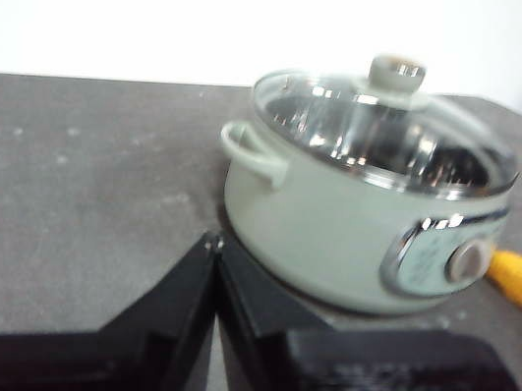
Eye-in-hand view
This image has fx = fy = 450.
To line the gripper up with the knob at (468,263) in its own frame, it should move 19.1 centimetres right and 12.3 centimetres down.
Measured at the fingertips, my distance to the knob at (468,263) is 28.5 centimetres.
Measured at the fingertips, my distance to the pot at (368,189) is 21.8 centimetres.
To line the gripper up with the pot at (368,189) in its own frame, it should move 11.0 centimetres right and 6.3 centimetres down.
